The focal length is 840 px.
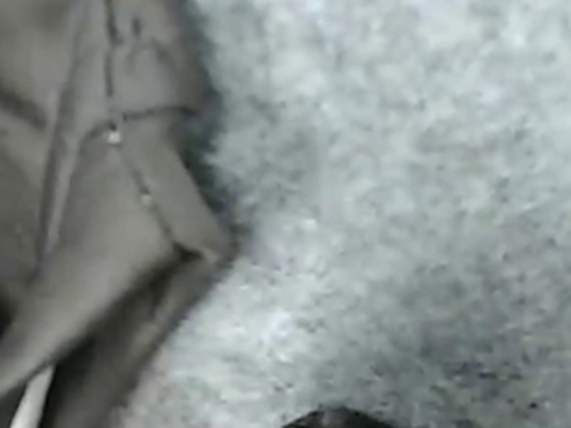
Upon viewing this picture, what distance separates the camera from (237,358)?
0.115 metres

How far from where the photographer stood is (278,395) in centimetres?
11.6

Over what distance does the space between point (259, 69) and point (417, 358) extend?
0.042 metres

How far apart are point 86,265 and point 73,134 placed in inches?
0.56

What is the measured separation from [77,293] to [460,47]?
0.048 m

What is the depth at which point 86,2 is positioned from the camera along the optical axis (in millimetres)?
88

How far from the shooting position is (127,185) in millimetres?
85

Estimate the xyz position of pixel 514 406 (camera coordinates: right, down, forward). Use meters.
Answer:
(0.030, 0.026, 0.109)

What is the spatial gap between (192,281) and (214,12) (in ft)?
0.105

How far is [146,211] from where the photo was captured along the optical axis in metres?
0.084

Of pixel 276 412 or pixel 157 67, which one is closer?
pixel 157 67

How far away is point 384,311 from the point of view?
0.108 meters

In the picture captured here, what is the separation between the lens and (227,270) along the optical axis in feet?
0.358

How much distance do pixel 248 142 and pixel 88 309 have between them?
0.027m

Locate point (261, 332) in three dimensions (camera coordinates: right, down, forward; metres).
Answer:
(-0.003, 0.016, 0.112)

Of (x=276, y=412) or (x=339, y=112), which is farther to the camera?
(x=276, y=412)

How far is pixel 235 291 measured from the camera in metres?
0.110

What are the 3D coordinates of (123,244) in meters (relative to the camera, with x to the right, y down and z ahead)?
(-0.016, 0.003, 0.084)

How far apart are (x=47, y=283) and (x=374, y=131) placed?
3.9 cm

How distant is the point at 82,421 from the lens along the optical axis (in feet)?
0.371
